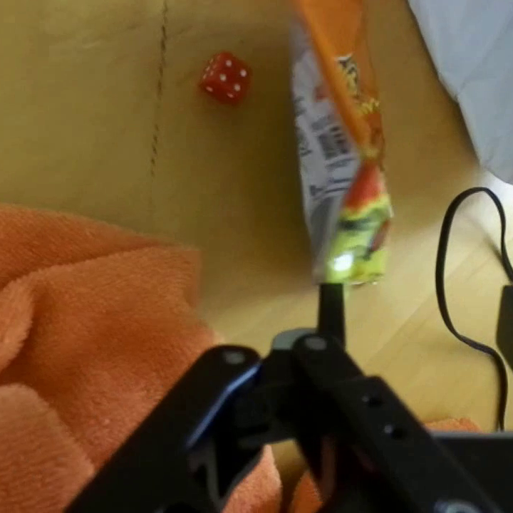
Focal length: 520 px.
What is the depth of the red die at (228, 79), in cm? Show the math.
Physical size: about 1.9 cm
Endpoints: (206, 66), (247, 90)
Apparent size = sqrt((247 - 206)^2 + (90 - 66)^2) = 48 px
Depth = focal length * physical size / apparent size = 520 * 1.9 / 48 = 20.6 cm
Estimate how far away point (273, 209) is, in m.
0.247
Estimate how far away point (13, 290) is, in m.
0.160
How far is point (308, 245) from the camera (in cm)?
25.9
